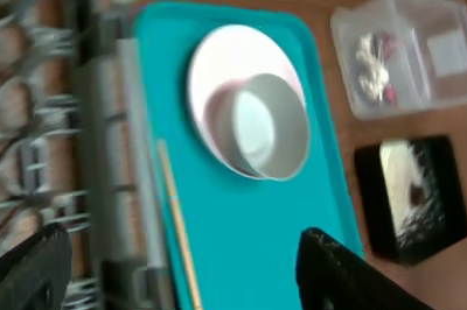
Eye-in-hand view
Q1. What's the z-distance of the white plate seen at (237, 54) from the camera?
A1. 18.6 inches

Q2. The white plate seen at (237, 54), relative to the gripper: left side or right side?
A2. right

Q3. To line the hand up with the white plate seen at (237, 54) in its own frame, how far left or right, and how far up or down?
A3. right: 2.5 inches; down: 3.0 inches

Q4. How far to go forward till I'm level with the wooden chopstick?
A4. 8.2 inches

